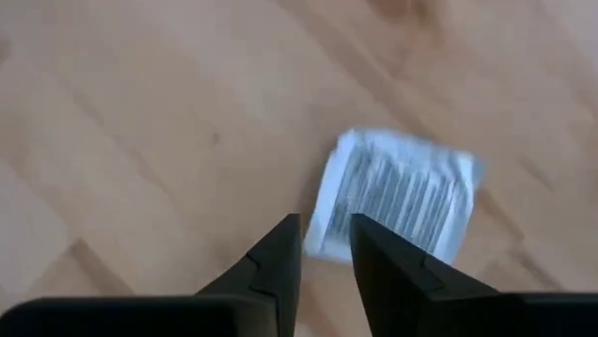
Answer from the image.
Input: Okay, the surface at (148, 272) versus the surface at (593, 118): which one's closer to the camera?
Output: the surface at (593, 118)
Input: Okay, the surface at (340, 204) versus the surface at (447, 279): which one's closer to the camera?
Output: the surface at (447, 279)
Input: Estimate depth: the packet located at (323, 225).
Output: roughly 11.8 centimetres
Input: Has the surface at (21, 175) got more than 18 centimetres of space between it and the camera?
Output: no
